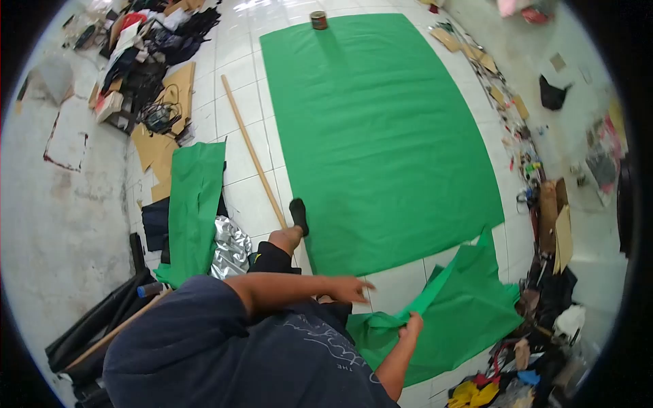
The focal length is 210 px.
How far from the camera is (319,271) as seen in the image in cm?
124.5

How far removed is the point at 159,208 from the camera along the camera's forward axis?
1469 mm

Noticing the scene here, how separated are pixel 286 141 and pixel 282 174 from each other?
0.21 meters

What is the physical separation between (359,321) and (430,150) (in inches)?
46.51

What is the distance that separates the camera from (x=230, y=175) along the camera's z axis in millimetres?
1395

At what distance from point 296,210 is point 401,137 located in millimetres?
808

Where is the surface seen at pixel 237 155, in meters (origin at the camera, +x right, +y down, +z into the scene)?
(-0.547, -0.359, 1.391)

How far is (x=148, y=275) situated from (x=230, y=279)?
183.4 cm

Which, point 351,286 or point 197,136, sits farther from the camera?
point 197,136

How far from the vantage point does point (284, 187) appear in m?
1.31

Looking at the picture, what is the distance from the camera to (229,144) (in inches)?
55.57

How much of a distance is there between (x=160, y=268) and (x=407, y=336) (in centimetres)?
154.9

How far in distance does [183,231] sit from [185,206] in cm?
16.5

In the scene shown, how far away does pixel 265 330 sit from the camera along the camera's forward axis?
0.21 meters

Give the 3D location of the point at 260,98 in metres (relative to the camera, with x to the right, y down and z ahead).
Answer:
(-0.404, -0.796, 1.374)

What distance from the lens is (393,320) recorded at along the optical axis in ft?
1.77

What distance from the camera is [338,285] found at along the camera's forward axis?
0.46 m

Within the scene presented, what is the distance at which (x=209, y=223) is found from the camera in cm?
116.0

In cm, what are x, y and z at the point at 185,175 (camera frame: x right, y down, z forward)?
(-90.6, -21.1, 126.1)

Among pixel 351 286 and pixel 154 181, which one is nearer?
pixel 351 286
